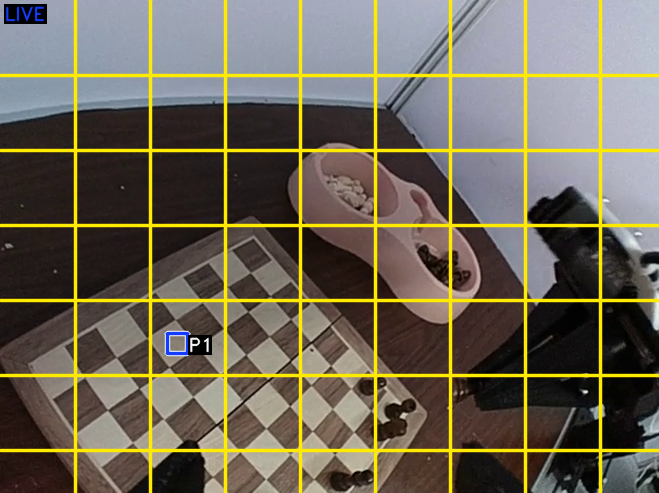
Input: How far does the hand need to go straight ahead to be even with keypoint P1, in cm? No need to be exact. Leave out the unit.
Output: 18
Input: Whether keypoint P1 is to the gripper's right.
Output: No
